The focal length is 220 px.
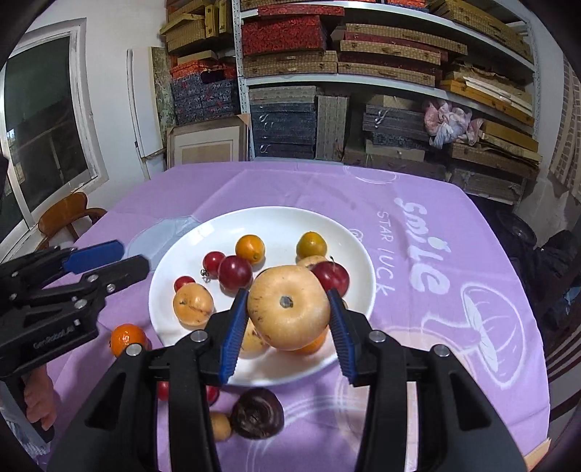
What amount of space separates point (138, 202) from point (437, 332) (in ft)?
2.216

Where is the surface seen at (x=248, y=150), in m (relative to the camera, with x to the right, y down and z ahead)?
(-0.233, -0.531, 1.252)

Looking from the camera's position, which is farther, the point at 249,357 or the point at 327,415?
the point at 249,357

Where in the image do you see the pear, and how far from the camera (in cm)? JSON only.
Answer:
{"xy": [288, 307], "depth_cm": 10.5}

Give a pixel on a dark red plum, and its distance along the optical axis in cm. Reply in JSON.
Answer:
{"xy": [235, 272], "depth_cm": 23.5}

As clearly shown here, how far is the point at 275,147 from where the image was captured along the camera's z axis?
1.298m

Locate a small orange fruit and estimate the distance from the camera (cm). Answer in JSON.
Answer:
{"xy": [250, 249], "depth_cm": 26.3}

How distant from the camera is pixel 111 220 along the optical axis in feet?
1.434

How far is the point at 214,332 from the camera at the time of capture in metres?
0.081

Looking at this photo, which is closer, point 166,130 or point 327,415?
point 327,415

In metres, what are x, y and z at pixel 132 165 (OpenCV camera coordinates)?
(-1.029, -0.490, 1.164)

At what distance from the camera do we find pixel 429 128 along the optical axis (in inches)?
34.63

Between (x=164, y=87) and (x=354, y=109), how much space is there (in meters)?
1.327

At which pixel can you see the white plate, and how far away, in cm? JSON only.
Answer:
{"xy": [275, 221], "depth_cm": 33.4}

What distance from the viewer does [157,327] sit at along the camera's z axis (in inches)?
7.12

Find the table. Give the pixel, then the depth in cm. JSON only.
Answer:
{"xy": [453, 254], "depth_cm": 28.7}

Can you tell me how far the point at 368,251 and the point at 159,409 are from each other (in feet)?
1.072

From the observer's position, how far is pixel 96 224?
1.419 ft

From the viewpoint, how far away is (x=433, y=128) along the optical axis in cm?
86.2

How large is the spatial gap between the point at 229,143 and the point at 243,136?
103 millimetres

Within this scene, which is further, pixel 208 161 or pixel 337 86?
pixel 208 161

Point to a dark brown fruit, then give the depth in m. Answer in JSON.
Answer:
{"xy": [256, 412], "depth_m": 0.136}

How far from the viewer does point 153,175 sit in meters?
1.357
